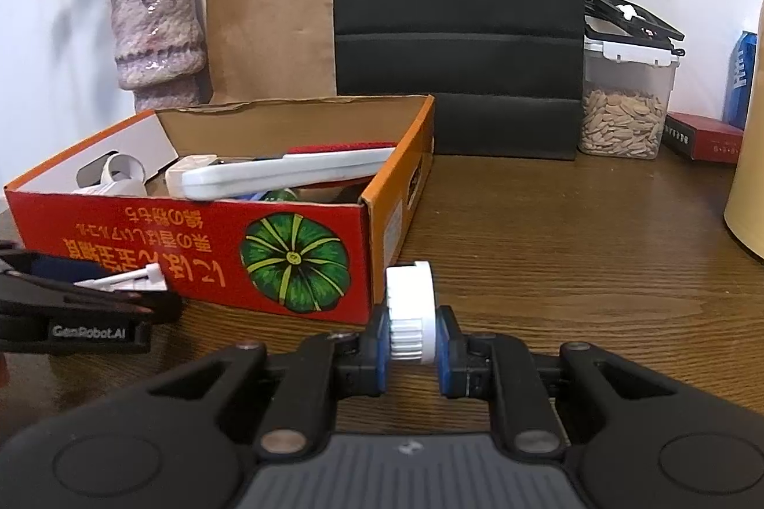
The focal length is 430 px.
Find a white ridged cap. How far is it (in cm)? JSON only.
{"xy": [409, 285], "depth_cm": 13.5}
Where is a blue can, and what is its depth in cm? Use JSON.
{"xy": [744, 55], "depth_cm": 40.0}
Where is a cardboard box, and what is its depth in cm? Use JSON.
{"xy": [206, 246], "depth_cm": 20.4}
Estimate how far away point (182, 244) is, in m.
0.207
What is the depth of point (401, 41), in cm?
40.5
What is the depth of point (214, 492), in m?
0.042
